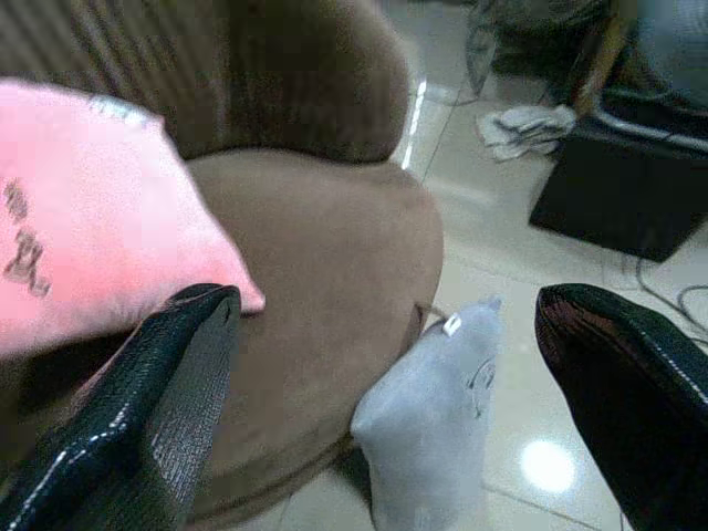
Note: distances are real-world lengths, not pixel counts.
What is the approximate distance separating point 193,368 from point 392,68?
0.754 meters

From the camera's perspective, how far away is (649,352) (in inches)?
2.72

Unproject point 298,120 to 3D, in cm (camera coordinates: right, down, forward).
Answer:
(-9.4, -25.5, 80.6)

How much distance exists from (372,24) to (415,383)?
21.97 inches

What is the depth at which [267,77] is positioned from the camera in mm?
769

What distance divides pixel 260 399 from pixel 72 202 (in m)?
0.272

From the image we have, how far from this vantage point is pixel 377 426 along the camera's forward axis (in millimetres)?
503

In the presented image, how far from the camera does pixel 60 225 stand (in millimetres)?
415

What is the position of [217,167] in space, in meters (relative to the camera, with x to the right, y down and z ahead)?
(-0.232, -0.166, 0.785)

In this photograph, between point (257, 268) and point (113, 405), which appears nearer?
point (113, 405)

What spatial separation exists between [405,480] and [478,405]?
13.2cm

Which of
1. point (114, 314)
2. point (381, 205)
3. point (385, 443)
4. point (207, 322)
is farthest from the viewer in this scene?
point (381, 205)

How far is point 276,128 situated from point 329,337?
450 mm

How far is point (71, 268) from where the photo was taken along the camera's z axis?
0.401m

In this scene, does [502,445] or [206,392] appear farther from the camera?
[502,445]

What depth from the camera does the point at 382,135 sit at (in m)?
0.803

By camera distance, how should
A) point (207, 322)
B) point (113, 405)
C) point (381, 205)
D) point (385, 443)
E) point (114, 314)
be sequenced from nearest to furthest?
1. point (113, 405)
2. point (207, 322)
3. point (114, 314)
4. point (385, 443)
5. point (381, 205)

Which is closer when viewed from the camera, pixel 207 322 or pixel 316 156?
pixel 207 322

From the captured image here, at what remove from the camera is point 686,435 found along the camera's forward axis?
0.063 metres

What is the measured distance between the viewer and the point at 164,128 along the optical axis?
2.477 ft

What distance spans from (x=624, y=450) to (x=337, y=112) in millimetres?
762

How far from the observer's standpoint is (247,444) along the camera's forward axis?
1.557 ft

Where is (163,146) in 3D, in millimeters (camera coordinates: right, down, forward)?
(-240, -149, 578)
